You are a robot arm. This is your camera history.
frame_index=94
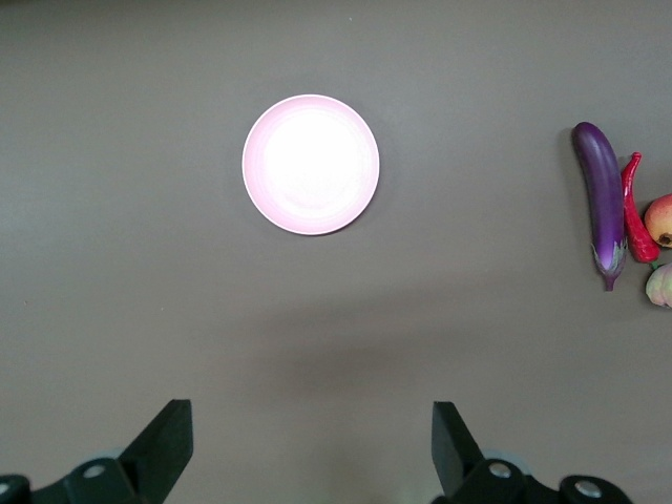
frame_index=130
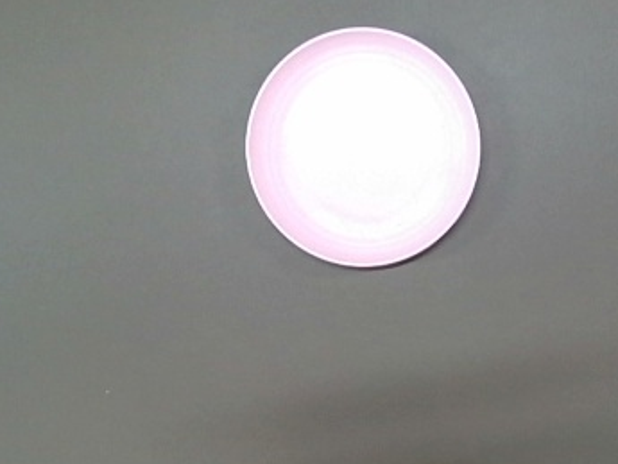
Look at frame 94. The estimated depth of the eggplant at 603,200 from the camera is 56 cm.
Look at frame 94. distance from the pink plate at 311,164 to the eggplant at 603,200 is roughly 41 cm
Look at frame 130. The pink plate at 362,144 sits 61 cm from the camera.
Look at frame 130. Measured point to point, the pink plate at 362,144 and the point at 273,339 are 19 cm apart.
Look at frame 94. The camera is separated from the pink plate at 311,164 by 60 cm.
